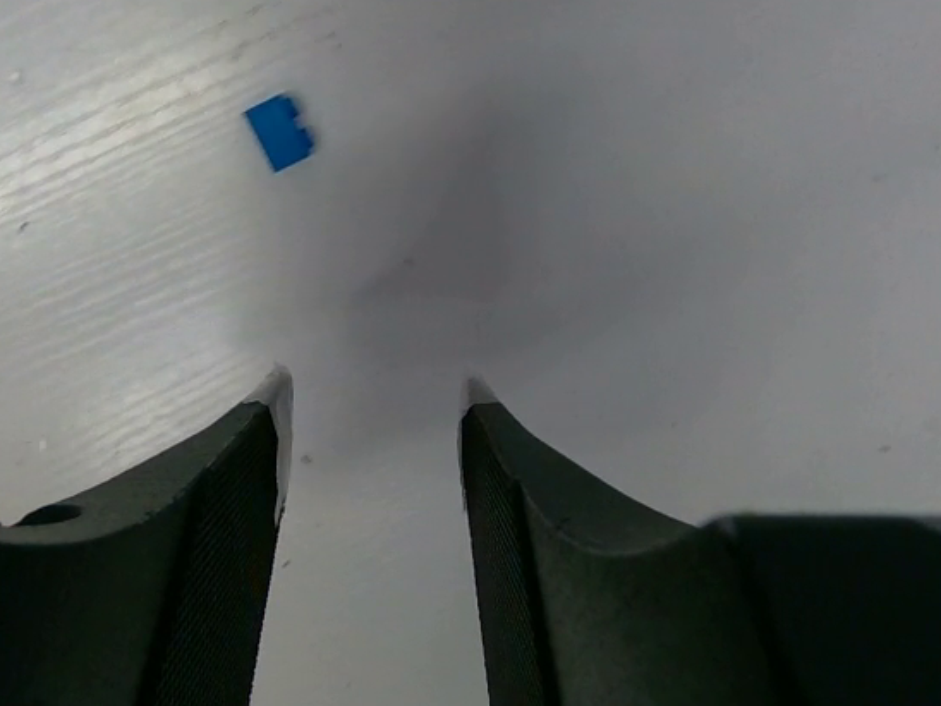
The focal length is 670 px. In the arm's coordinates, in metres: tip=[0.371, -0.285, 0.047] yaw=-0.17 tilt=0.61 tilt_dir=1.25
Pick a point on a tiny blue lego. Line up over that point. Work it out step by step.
Tiny blue lego: at (287, 141)
Going straight down, the gripper lands at: (366, 336)
Error right in the image ~ -0.019 m
Error up in the image ~ 0.052 m
Image right, in the arm's axes = (cos(yaw), sin(yaw)) = (cos(-0.17), sin(-0.17)) = (0.986, -0.169)
Image up, in the arm's axes = (-sin(yaw), cos(yaw)) = (0.169, 0.986)
Move = error right * image right + error up * image up = -0.019 * (0.986, -0.169) + 0.052 * (0.169, 0.986) = (-0.010, 0.054) m
Target = tip + move = (0.371, -0.285) + (-0.010, 0.054) = (0.361, -0.231) m
Distance to move = sqrt((-0.010)**2 + 0.054**2) = 0.055 m
Lined up before moving (within 0.02 m)? 0.055 >= 0.02, so no
